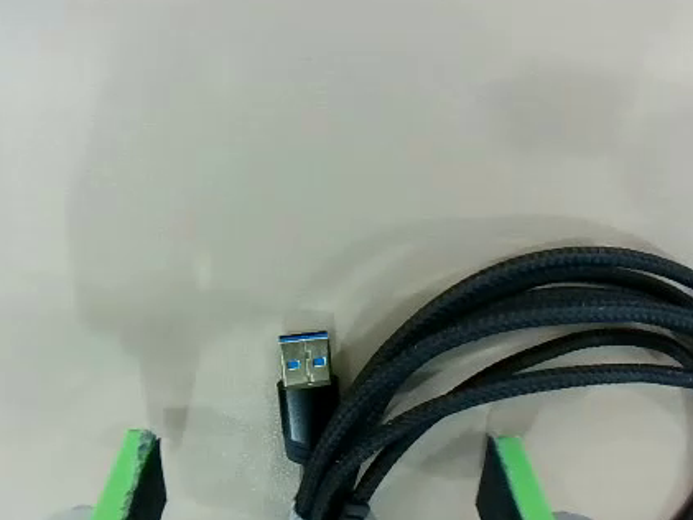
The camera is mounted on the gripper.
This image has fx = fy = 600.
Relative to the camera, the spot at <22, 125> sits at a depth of 12.6 centimeters.
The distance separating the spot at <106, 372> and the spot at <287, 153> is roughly 7.6 centimeters.
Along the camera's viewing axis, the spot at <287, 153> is 12.8 centimeters out.
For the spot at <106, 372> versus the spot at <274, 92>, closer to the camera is the spot at <274, 92>.
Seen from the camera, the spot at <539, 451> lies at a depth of 15.3 centimeters.
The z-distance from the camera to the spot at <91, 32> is 11.9 centimeters.
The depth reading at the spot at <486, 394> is 13.2 centimeters.
